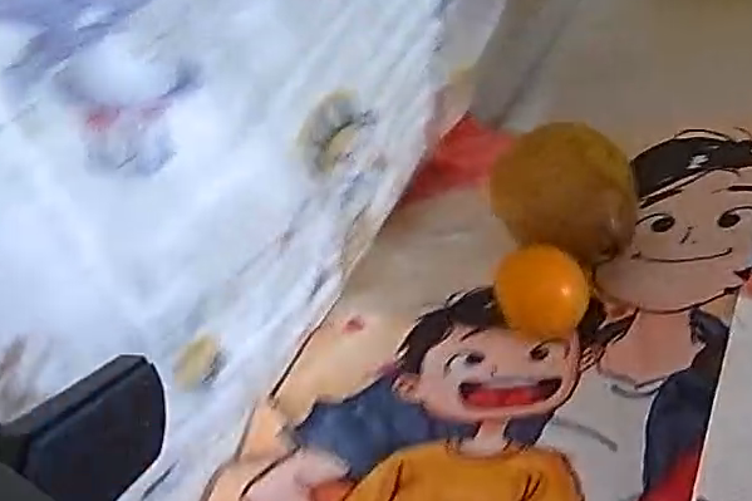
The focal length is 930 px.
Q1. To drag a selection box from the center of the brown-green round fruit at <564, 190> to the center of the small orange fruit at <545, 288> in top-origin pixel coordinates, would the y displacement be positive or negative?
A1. positive

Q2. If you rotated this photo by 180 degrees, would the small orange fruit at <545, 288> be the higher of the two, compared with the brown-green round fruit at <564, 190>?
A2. yes

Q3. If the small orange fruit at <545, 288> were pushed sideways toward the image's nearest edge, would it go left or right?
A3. right

